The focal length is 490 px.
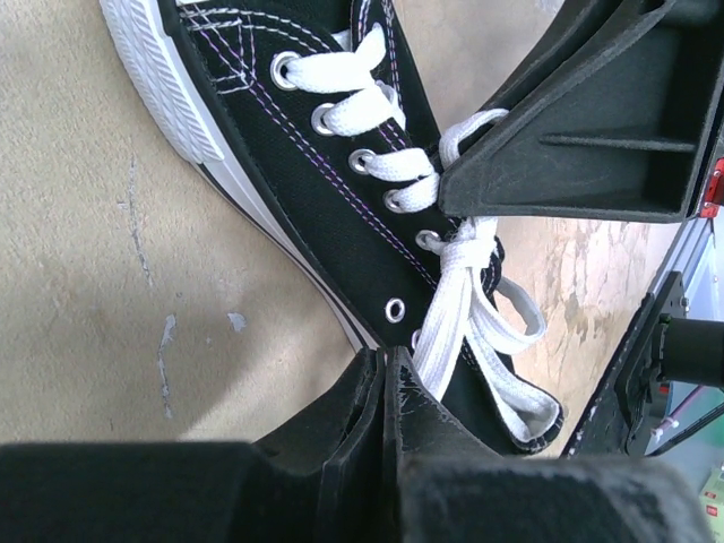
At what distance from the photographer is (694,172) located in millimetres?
140

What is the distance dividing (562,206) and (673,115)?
0.143ft

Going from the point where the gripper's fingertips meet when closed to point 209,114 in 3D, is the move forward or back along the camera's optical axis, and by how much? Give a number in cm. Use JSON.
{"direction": "back", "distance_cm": 2.1}

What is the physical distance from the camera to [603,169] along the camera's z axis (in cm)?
15.2

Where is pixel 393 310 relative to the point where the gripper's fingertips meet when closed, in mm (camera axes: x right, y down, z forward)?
(3, -13, 17)

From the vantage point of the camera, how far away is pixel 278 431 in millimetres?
84

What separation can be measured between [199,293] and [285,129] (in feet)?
0.187

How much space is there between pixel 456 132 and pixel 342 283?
2.34 inches

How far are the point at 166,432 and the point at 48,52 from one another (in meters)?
0.105

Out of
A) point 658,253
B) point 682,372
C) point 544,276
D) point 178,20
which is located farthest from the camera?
point 658,253

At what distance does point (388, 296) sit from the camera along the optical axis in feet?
0.533

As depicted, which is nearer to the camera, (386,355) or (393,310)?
(386,355)

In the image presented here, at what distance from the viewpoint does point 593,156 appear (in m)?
0.149

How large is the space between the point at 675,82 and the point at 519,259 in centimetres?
15.4

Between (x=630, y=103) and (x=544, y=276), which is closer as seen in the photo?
(x=630, y=103)

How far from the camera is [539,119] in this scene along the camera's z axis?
142 millimetres

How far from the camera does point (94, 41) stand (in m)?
0.133

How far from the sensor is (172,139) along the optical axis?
0.460ft

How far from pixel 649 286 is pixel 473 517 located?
1.731ft

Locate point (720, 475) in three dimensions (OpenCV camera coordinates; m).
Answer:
(0.533, 0.305, 0.665)

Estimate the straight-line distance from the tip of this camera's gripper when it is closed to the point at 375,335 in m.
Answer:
0.020

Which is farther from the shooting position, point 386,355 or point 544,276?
point 544,276

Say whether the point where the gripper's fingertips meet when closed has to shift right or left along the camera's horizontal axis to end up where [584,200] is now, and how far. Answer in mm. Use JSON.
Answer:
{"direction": "right", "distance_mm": 66}

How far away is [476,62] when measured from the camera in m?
0.248

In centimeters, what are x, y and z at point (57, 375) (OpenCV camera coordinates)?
(-7.7, 2.6, 13.0)

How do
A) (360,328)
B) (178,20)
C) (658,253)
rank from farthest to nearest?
(658,253), (360,328), (178,20)

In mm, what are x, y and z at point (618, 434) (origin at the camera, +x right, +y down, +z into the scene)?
(223, 143, 400)
